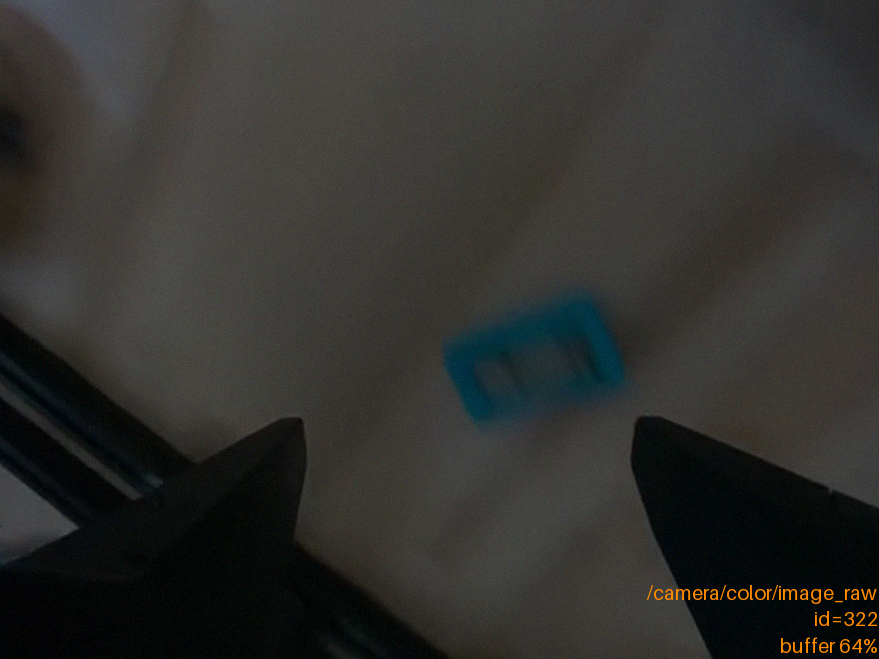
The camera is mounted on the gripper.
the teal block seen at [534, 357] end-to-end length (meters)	0.06
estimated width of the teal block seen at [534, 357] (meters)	0.04
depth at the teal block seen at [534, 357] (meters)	0.23
